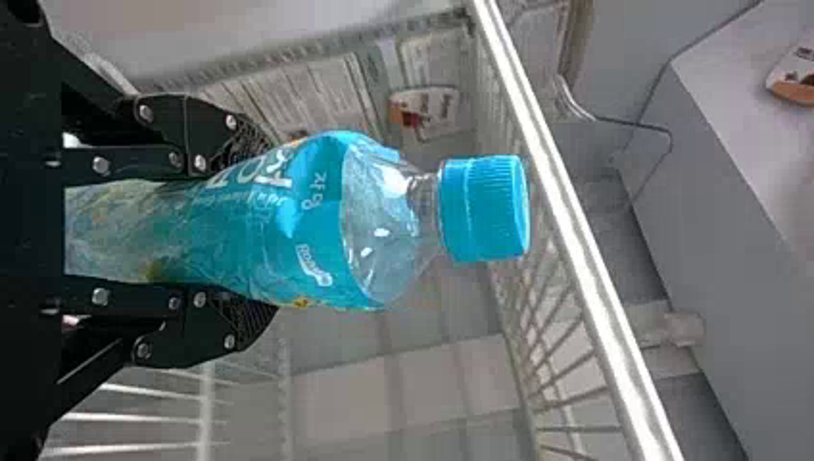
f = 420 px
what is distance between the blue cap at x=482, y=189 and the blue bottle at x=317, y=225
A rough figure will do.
5 cm
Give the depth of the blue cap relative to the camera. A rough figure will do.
11 cm
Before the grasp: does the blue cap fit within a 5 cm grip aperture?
yes
